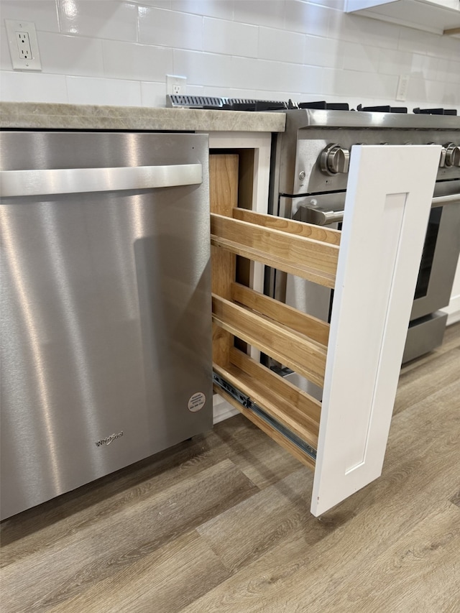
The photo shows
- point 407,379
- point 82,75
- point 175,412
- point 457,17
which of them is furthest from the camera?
point 457,17

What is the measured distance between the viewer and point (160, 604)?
805 mm

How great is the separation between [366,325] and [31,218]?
630 mm

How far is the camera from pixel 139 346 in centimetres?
94

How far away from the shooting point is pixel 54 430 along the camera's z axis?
88 centimetres

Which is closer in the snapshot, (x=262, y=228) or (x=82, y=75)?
(x=262, y=228)

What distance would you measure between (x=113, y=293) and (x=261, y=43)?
4.17 ft

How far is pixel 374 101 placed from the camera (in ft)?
6.59

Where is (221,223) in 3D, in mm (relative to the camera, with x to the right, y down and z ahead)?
(-21, -195, 973)

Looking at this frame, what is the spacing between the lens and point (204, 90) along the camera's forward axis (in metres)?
1.49

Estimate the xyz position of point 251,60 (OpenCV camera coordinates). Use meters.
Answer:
(0.08, -0.94, 1.57)

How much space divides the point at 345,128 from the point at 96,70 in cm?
79

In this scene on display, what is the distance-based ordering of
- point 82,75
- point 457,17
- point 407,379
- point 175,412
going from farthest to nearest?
1. point 457,17
2. point 407,379
3. point 82,75
4. point 175,412

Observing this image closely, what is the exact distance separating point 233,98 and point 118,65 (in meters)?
0.45

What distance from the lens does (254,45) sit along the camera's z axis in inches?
61.4

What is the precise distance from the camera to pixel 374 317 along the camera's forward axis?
769mm

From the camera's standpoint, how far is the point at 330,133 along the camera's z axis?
1.05 meters

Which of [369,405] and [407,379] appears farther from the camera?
[407,379]

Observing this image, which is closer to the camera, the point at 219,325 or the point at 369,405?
the point at 369,405

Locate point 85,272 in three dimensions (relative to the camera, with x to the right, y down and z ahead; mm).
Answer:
(-283, -67, 804)

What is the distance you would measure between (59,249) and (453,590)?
1.02 metres

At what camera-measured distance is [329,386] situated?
75 cm

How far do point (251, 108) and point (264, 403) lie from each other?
2.81ft
